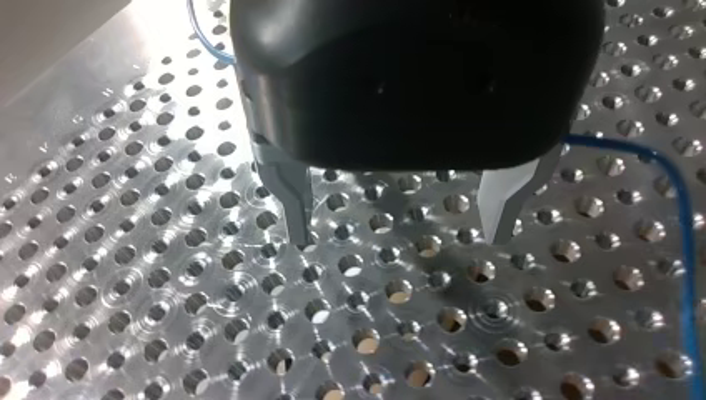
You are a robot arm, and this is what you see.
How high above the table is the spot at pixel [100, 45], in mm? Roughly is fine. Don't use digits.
Zero millimetres.
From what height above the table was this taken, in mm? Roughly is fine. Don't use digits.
One hundred fifty-nine millimetres.
